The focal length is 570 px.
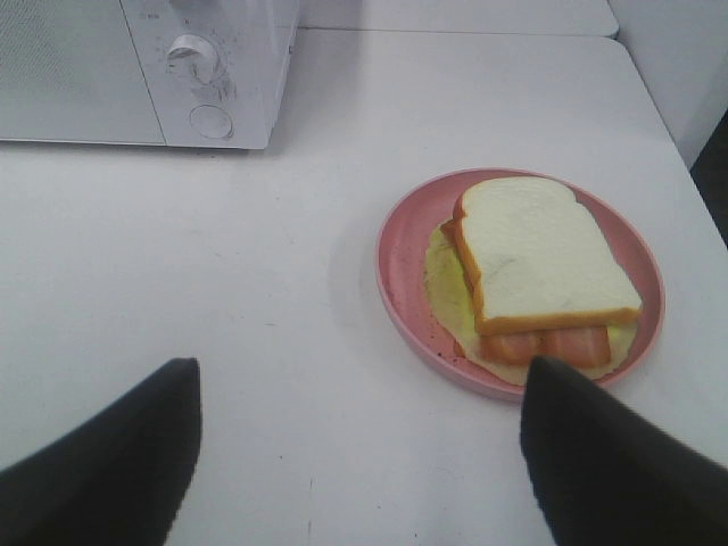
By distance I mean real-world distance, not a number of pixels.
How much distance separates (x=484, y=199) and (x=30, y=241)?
363 millimetres

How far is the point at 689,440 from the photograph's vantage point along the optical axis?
361 mm

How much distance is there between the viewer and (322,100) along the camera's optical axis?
0.591 m

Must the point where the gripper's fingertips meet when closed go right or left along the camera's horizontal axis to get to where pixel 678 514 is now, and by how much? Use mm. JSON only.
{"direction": "right", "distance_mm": 38}

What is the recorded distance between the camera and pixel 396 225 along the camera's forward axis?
445mm

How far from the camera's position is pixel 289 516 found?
1.073ft

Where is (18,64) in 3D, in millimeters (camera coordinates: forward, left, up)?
(458, 276, 149)

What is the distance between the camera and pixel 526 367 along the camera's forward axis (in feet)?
1.232

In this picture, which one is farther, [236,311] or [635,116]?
[635,116]

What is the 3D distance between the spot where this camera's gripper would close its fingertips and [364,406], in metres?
0.260

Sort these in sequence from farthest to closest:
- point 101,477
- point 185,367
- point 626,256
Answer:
point 626,256
point 185,367
point 101,477

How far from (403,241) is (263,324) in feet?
0.407

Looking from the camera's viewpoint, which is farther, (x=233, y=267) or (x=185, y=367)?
(x=233, y=267)

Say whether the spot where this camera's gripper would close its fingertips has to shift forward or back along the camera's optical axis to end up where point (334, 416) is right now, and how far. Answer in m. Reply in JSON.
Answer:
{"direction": "forward", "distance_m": 0.246}

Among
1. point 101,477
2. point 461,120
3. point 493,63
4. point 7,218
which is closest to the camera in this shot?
point 101,477

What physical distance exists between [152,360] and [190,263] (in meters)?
0.086

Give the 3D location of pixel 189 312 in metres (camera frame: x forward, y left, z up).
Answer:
(0.418, 0.128, -0.045)

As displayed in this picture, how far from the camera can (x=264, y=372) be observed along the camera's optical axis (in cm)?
38.6

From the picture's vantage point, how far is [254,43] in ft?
1.463

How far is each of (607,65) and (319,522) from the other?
0.564m

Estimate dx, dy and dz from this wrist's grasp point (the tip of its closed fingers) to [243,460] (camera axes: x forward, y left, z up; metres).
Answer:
(0.228, 0.073, -0.096)

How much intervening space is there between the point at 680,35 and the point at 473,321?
0.380 metres

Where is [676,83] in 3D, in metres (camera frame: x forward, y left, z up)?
(0.558, -0.304, 0.162)

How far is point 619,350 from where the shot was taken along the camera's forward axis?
1.223ft

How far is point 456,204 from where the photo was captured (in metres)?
0.433

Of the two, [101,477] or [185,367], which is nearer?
[101,477]

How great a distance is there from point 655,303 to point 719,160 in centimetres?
23.8
